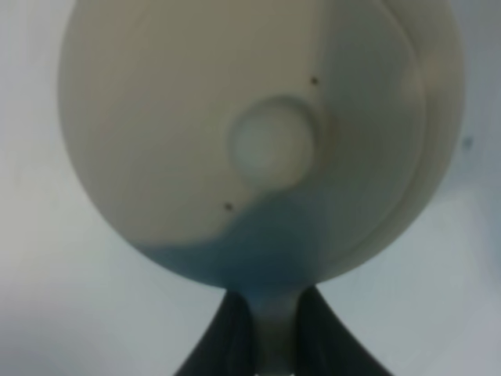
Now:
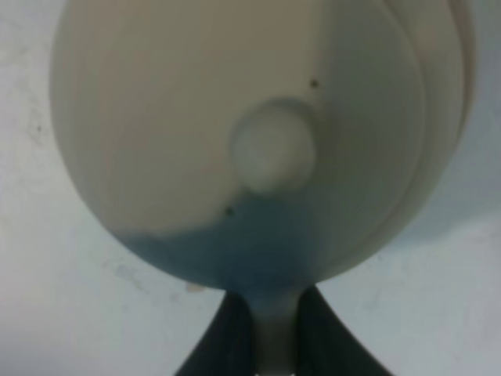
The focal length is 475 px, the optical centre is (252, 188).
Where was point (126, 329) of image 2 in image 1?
[149, 288]
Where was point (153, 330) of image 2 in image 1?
[172, 290]
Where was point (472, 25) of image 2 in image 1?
[428, 41]
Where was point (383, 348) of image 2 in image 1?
[363, 309]
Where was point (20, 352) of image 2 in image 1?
[60, 307]
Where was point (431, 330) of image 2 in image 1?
[403, 294]
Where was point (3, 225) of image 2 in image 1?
[53, 197]
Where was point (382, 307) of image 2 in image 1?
[361, 273]
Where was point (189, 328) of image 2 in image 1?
[201, 288]
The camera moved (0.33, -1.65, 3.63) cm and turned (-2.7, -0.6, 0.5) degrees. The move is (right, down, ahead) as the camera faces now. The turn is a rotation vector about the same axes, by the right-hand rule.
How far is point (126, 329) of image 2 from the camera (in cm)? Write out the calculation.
Match in image 1: (149, 288)
Lens distortion: small
Corrected for the turn = (149, 288) rotated by (2.7, 0.6, -0.5) degrees = (156, 266)
Disparity in y = 266 - 329 = -63 px
Pixels from centre = 266 - 188 = 78 px
Depth = (focal length × move down - pixels from centre × move ahead) / disparity = (475 × (-1.65) - 78 × 3.63) / (-63) = (-783.75 - 283.14) / (-63) = -1066.89 / (-63) = 16.9 cm
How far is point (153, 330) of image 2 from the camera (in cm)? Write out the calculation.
Match in image 1: (172, 290)
Lens distortion: small
Corrected for the turn = (172, 290) rotated by (2.7, 0.6, -0.5) degrees = (179, 267)
Disparity in y = 267 - 330 = -63 px
Pixels from centre = 267 - 188 = 79 px
Depth = (focal length × move down - pixels from centre × move ahead) / disparity = (475 × (-1.65) - 79 × 3.63) / (-63) = (-783.75 - 286.77) / (-63) = -1070.52 / (-63) = 17.0 cm
